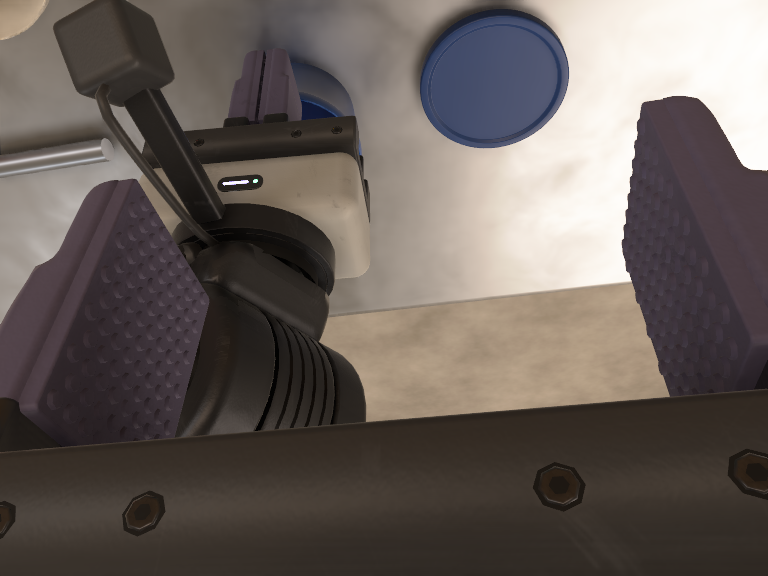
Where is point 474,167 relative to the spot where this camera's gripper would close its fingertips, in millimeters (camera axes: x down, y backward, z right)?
(-73, -331, 65)

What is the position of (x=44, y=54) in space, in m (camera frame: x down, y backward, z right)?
(-0.148, -0.400, -0.215)

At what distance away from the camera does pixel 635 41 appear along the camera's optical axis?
38.8cm

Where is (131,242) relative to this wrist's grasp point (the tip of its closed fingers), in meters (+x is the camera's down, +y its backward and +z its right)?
(0.006, 0.011, -0.049)

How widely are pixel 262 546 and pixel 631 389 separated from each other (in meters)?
2.199

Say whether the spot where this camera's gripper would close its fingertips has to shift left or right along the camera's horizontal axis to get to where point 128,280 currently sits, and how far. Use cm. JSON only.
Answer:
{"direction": "left", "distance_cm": 4.8}

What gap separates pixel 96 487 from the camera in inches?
2.77

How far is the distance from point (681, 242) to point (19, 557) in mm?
95

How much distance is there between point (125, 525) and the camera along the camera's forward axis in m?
0.067

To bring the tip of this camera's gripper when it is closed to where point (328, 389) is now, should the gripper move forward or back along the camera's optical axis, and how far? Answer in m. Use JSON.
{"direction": "forward", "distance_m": 0.094}

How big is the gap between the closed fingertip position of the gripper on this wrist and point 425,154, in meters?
0.334

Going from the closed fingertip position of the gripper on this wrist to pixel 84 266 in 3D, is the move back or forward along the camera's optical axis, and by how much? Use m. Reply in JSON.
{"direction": "back", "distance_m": 0.023}

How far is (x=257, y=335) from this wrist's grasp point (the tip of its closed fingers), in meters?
0.091

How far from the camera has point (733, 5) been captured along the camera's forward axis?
370 mm

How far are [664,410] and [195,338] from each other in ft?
0.343

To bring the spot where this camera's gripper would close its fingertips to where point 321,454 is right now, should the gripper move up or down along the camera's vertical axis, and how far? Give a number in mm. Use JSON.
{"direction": "down", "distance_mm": 33}

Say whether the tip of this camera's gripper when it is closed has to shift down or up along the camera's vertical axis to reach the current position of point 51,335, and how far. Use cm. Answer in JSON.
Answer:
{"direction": "down", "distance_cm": 2.2}

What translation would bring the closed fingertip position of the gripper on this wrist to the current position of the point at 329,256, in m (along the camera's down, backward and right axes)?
(0.002, -0.128, -0.024)

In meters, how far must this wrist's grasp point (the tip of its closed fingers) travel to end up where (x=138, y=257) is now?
0.050

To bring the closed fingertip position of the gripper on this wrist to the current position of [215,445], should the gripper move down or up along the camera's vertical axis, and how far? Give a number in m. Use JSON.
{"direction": "down", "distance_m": 0.033}
